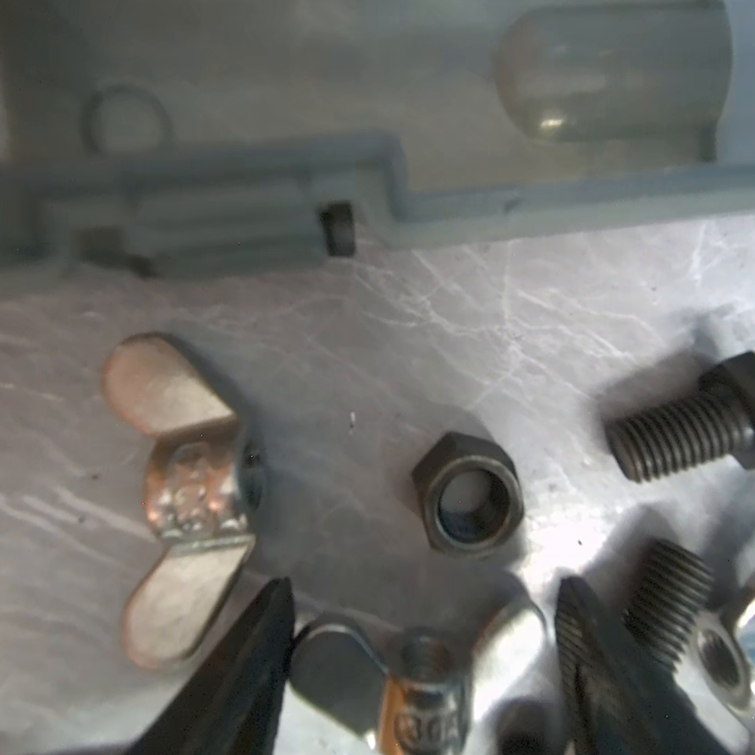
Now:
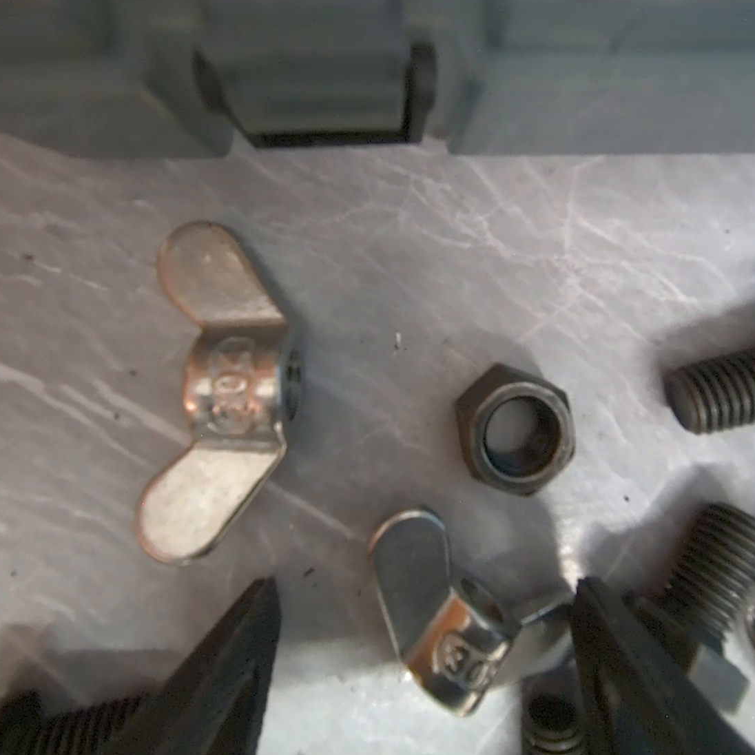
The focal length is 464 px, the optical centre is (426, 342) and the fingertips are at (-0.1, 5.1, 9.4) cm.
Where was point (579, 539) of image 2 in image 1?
[537, 585]
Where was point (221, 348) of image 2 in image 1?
[177, 458]
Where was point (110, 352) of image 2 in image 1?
[70, 459]
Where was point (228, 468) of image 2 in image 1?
[203, 568]
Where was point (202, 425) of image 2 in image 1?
[169, 532]
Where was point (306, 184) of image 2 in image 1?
[253, 281]
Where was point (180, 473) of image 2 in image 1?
[158, 582]
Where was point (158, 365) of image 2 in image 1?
[119, 466]
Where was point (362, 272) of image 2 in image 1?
[313, 359]
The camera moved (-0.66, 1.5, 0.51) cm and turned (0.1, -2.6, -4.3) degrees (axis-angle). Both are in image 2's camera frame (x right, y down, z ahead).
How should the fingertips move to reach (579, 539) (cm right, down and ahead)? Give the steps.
In image 1: (537, 585)
Lens distortion: small
Without the rotation = (537, 585) rotated by (-0.1, 2.6, 4.3) degrees = (541, 597)
Disparity in y = 597 − 539 = 58 px
Pixels from centre = 597 − 342 = 255 px
Depth = (focal length × move down − pixels from centre × move ahead) / disparity = (464 × 1.5 − 255 × 0.51) / 58 = (696 − 130.05) / 58 = 565.95 / 58 = 9.8 cm
Right of the camera ≈ 3.2 cm
Down from the camera ≈ 3.9 cm
From the fingertips = (right, down, depth) − fingertips = (3.2, 3.9, 9.8) − (-0.1, 5.1, 9.4) = (3.3, -1.2, 0.4) cm
If I closed now, would that point be between the fingertips? maybe
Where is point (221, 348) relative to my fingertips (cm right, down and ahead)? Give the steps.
In image 1: (177, 458)
Lens distortion: small
Without the rotation = (177, 458) rotated by (-0.1, 2.6, 4.3) degrees = (196, 438)
Disparity in y = 438 − 348 = 90 px
Pixels from centre = 438 − 342 = 96 px
Depth = (focal length × move down − pixels from centre × move ahead) / disparity = (464 × 1.5 − 96 × 0.51) / 90 = (696 − 48.96) / 90 = 647.04 / 90 = 7.2 cm
Right of the camera = (x − centre x) × depth / focal length = (221 − 426) × 7.2 / 464 = -3.2 cm
Down from the camera = (y − centre y) × depth / focal length = (348 − 342) × 7.2 / 464 = 0.1 cm
From the fingertips = (right, down, depth) − fingertips = (-3.2, 0.1, 7.2) − (-0.1, 5.1, 9.4) = (-3.1, -5.0, -2.2) cm
If I closed now, would that point be between the fingertips? no
